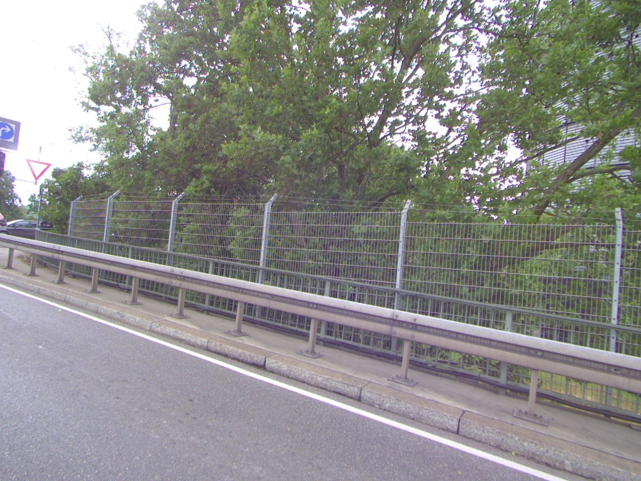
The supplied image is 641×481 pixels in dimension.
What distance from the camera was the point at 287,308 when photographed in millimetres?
5460

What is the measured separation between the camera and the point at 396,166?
7095 mm

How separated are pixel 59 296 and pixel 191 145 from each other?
594 centimetres

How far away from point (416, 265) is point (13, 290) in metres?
8.05

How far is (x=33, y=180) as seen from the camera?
1454 cm

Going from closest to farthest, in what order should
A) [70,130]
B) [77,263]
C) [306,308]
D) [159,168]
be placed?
1. [306,308]
2. [77,263]
3. [159,168]
4. [70,130]

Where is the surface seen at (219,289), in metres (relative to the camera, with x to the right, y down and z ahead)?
(-1.59, 0.74, 6.15)

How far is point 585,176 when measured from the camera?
759cm

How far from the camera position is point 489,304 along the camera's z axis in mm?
5859

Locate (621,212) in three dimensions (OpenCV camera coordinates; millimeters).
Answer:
(4226, -376, 5685)

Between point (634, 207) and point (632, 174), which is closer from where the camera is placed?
point (634, 207)

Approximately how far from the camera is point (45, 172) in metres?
14.6

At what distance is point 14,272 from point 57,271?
1271mm

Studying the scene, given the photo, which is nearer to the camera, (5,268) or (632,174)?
(632,174)

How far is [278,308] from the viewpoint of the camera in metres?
5.51

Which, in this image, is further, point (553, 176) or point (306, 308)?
point (553, 176)

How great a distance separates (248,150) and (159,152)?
19.0ft

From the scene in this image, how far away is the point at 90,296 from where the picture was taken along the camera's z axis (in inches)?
298

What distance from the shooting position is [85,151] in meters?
21.0

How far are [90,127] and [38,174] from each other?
6.26 m

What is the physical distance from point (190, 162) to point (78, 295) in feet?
18.6

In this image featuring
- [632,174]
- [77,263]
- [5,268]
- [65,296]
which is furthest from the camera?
[5,268]

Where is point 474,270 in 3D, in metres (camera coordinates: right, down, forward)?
(2.45, 0.47, 6.35)
